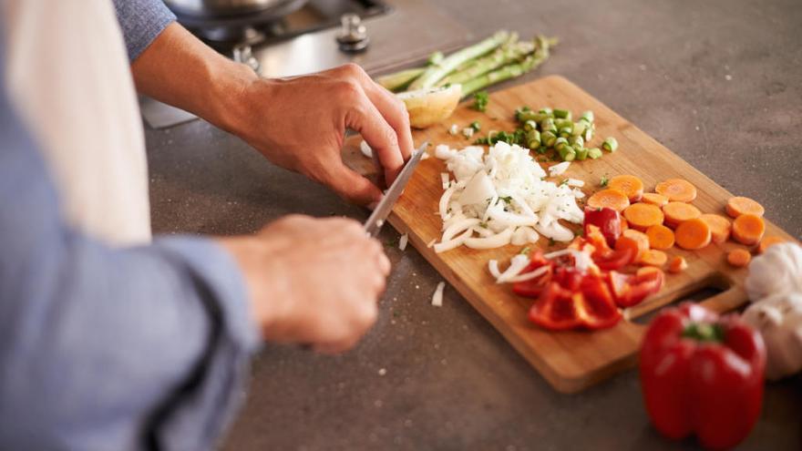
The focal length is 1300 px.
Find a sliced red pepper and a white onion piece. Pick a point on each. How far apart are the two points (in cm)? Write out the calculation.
Sliced red pepper: pixel (634, 286), depth: about 99.8 cm
White onion piece: pixel (490, 240), depth: about 105.3 cm
Difference across the image: about 11.2 cm
Depth difference = 105.3 - 99.8 = 5.5 cm
Total distance = sqrt(difference across the image^2 + depth difference^2) = sqrt(11.2^2 + 5.5^2) = 12.5 cm
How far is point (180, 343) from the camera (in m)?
0.809
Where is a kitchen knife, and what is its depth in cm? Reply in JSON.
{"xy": [393, 194], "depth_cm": 107.9}
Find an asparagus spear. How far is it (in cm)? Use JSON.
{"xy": [457, 60], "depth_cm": 131.9}
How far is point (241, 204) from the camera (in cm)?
114.8
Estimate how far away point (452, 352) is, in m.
0.982
